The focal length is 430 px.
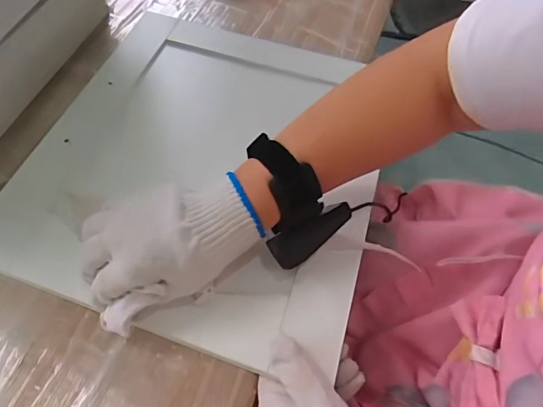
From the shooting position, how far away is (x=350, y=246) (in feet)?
1.312

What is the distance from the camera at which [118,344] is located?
33.5cm

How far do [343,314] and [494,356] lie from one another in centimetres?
10.6

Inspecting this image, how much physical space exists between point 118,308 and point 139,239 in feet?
0.193

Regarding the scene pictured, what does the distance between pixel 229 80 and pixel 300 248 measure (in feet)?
0.849

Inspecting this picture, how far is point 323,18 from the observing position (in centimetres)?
62.0

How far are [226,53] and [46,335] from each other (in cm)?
37.9

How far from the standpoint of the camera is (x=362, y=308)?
1.584ft

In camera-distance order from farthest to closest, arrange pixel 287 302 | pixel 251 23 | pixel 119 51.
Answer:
pixel 251 23, pixel 119 51, pixel 287 302

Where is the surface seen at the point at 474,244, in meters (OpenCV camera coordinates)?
(0.210, 0.044, 0.491)

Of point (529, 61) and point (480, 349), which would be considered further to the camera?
point (480, 349)

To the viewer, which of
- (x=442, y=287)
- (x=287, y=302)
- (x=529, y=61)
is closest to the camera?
(x=529, y=61)

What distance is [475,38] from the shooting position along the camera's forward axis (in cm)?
29.6

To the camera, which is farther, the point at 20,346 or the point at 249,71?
the point at 249,71

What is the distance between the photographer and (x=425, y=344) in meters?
0.461

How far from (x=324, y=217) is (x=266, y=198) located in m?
0.060

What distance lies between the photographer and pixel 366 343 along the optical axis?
0.474 meters

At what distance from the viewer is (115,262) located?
30.0 cm

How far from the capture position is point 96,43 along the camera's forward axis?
0.544 meters

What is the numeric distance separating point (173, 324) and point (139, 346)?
3.3cm

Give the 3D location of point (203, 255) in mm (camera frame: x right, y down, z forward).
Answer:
(-50, 38, 311)

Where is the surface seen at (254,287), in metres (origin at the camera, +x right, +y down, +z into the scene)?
(-0.015, 0.072, 0.369)

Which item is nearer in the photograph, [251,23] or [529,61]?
[529,61]
